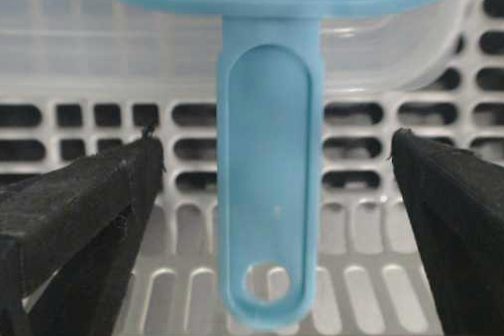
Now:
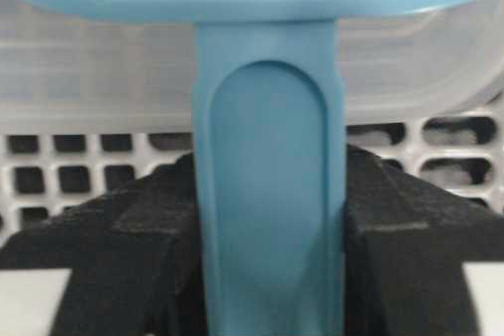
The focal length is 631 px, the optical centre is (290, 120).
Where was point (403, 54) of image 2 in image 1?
[373, 43]
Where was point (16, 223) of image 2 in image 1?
hidden
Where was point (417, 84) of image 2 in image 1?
[383, 66]
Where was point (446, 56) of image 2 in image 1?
[403, 45]
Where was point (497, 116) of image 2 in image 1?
[459, 102]
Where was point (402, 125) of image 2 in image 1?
[381, 108]
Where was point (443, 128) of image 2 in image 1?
[415, 111]
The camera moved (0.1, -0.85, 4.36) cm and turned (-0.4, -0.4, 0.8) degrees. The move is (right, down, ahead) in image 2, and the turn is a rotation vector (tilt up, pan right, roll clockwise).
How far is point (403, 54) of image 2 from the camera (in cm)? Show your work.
Same point in image 1: (373, 43)
Lens distortion: small
Without the rotation = (373, 43) rotated by (0.4, 0.4, -0.8) degrees = (376, 37)
Shift in x = 376 - 403 = -27 px
Pixels from centre = 376 - 290 = 86 px
Depth = (focal length · move right - pixels from centre · move ahead) / shift = (631 · 0.1 - 86 · 4.36) / (-27) = (63.1 - 374.96) / (-27) = -311.86 / (-27) = 11.6 cm
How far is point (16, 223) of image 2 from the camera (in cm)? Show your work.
Same point in image 1: hidden, so can't triangulate
Estimated depth ≈ 20.8 cm
